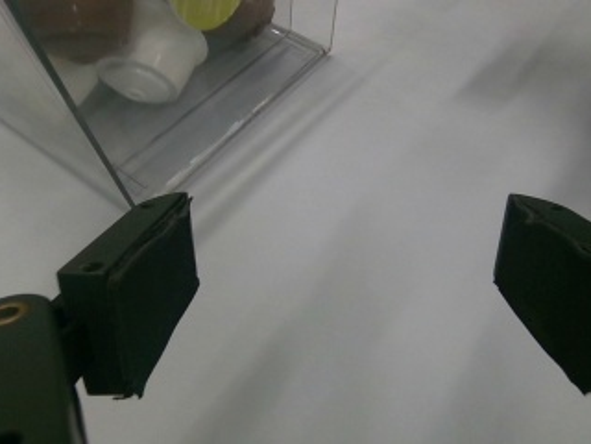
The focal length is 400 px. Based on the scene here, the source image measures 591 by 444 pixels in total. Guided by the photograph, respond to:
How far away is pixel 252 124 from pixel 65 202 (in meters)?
0.096

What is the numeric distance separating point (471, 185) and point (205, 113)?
0.144 metres

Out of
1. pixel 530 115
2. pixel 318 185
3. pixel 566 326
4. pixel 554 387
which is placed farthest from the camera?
pixel 530 115

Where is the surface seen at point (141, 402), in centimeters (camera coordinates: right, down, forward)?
(-5.5, 6.5, 14.7)

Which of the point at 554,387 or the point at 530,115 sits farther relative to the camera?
the point at 530,115

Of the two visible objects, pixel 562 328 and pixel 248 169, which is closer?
pixel 562 328

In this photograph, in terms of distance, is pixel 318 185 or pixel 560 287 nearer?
pixel 560 287

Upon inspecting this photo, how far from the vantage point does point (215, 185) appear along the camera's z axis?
19.5 cm

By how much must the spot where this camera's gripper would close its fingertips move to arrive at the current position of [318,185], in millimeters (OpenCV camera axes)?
(0, -13, 89)

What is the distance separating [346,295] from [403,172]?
0.074 m

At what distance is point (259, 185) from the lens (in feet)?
0.643

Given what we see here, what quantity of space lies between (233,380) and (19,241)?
0.112 metres

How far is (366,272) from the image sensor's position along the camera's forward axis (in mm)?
173

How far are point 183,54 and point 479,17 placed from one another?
216mm

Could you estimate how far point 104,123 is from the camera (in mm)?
182

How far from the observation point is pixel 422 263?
17.6 centimetres

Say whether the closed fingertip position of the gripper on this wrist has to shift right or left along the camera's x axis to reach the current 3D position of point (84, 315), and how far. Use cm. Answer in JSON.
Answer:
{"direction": "left", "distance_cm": 4.9}

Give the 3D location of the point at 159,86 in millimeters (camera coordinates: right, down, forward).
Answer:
(-60, -60, 182)

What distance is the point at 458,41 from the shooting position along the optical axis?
0.261m

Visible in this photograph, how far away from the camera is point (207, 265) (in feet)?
0.572

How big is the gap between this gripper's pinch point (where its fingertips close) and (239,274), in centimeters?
7.9

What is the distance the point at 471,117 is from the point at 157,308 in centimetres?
20.5

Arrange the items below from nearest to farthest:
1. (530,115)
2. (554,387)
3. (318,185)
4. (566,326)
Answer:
(566,326)
(554,387)
(318,185)
(530,115)

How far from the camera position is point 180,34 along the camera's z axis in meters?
0.178

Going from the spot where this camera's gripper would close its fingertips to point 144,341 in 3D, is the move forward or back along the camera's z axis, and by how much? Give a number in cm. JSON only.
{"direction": "back", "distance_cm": 2.6}

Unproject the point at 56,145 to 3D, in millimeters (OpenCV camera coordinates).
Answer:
(-117, -38, 204)

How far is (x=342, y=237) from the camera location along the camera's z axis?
18.2 centimetres
